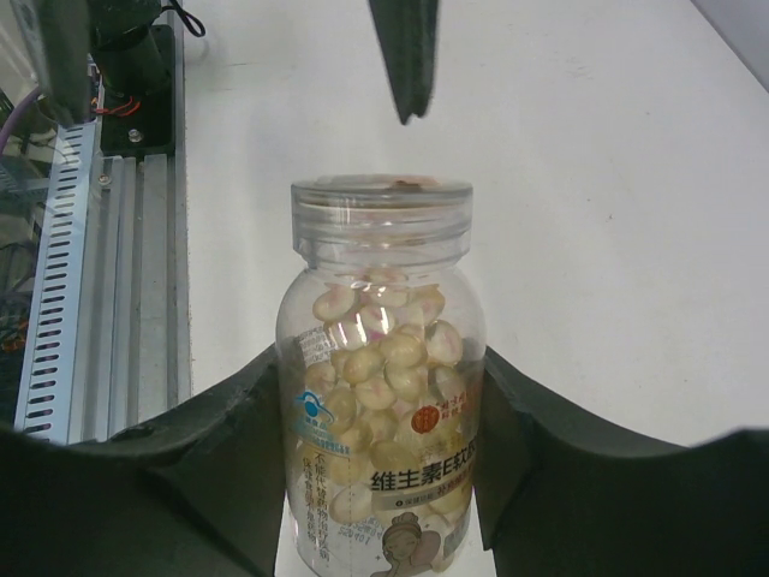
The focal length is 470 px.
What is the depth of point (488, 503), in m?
0.110
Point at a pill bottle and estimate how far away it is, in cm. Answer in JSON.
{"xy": [380, 341], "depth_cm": 9.0}
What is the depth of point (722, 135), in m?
0.537
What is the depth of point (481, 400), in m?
0.115
